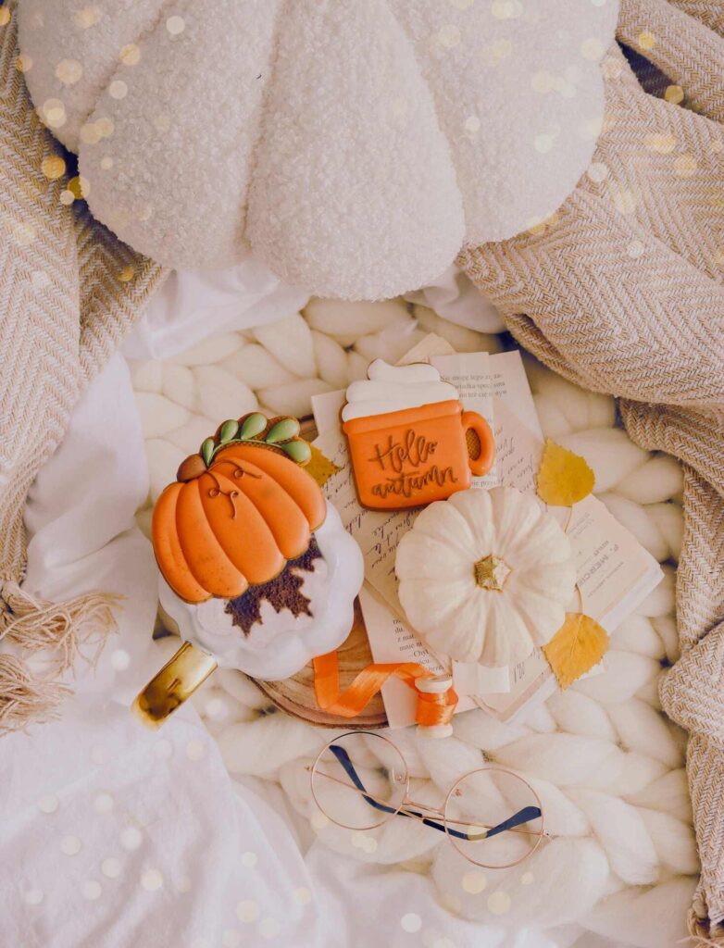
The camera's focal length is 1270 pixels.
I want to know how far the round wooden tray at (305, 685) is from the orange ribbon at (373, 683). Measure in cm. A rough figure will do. Somewhere around 5 centimeters.
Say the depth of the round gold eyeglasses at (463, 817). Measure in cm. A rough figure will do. 73 centimeters from the camera.
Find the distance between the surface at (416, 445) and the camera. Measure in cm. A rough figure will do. Depth: 73 centimeters.
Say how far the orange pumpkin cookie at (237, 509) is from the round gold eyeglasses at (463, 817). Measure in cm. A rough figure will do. Estimated: 24 centimeters.
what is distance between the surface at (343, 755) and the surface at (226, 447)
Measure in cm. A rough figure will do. Around 20 centimeters.
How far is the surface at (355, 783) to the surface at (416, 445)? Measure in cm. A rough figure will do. About 20 centimeters, straight-line.
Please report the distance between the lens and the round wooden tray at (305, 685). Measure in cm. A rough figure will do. About 73 centimeters.
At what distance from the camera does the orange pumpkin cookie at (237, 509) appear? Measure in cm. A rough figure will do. About 64 centimeters from the camera.
